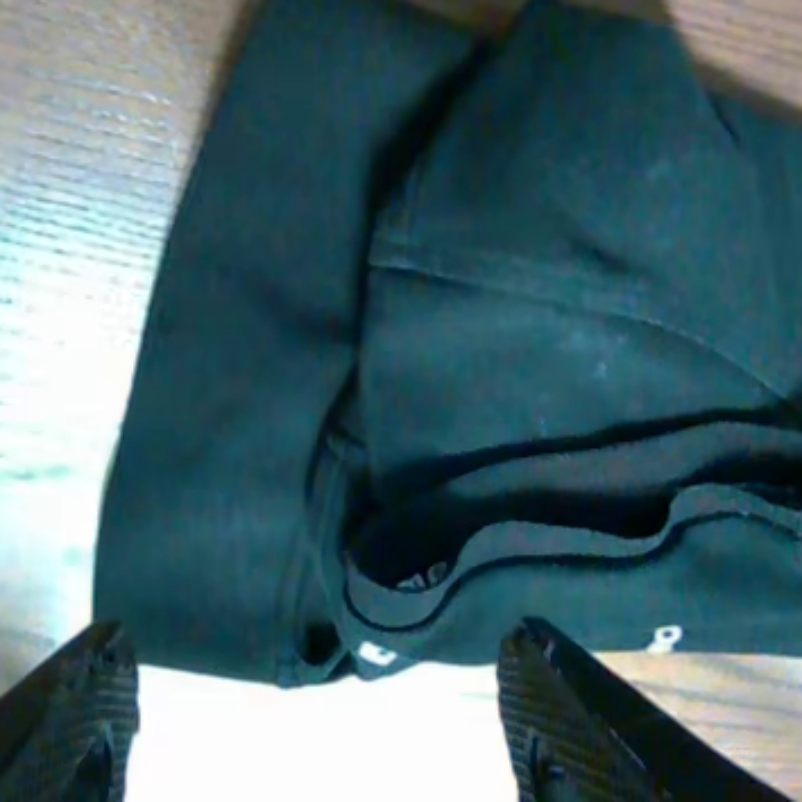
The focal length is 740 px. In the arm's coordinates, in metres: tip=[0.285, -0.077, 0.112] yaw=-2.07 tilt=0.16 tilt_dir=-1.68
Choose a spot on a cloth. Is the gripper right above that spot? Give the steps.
Cloth: pixel (542, 374)
Going straight down, the gripper lands at: (255, 353)
Offset right in the picture: about 0.073 m
Offset up in the picture: about -0.001 m
Picture right, in the arm's axes = (cos(yaw), sin(yaw)) = (cos(-2.07), sin(-2.07)) = (-0.479, -0.878)
Picture up, in the arm's axes = (-sin(yaw), cos(yaw)) = (0.878, -0.479)
Move = offset right * picture right + offset up * picture up = 0.073 * (-0.479, -0.878) + (-0.001) * (0.878, -0.479) = (-0.036, -0.064) m
Target = tip + move = (0.285, -0.077) + (-0.036, -0.064) = (0.249, -0.141) m
Length of the move = sqrt((-0.036)^2 + (-0.064)^2) = 0.073 m
Lined up (within 0.02 m)? 0.073 >= 0.02, so no
